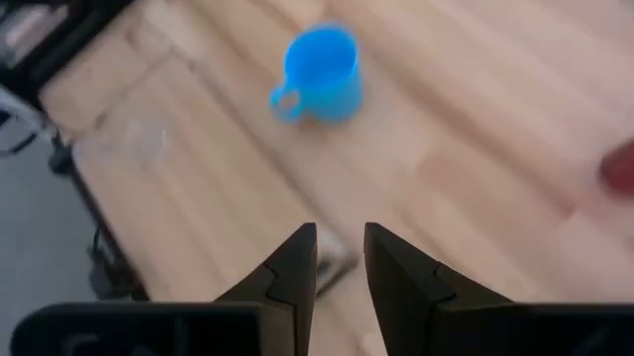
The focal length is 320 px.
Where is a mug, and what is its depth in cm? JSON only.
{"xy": [322, 72], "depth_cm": 44.3}
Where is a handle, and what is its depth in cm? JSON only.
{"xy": [289, 114], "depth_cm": 46.3}
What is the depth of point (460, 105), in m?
0.408
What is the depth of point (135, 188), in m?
0.451
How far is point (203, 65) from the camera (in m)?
0.527
